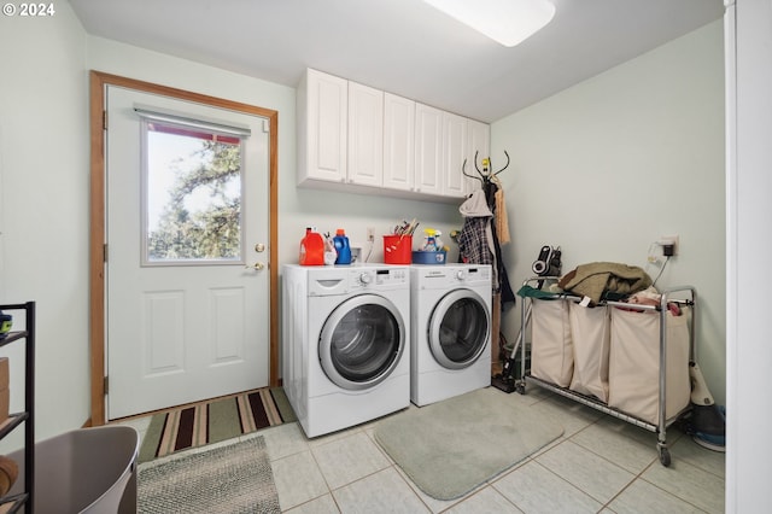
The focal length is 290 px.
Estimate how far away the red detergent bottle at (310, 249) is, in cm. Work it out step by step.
Edges: (310, 227), (309, 266)
Physical size ≈ 27.1 cm
Size in pixels = sqrt((310 - 309)^2 + (266 - 227)^2) = 39 px
Distance = focal length * physical size / size in pixels = 290 * 27.1 / 39 = 201.5 cm
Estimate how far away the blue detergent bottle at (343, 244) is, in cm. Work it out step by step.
Edges: (340, 228), (344, 265)
Physical size ≈ 27.0 cm
Size in pixels = sqrt((344 - 340)^2 + (265 - 228)^2) = 37 px
Distance = focal length * physical size / size in pixels = 290 * 27.0 / 37 = 211.6 cm
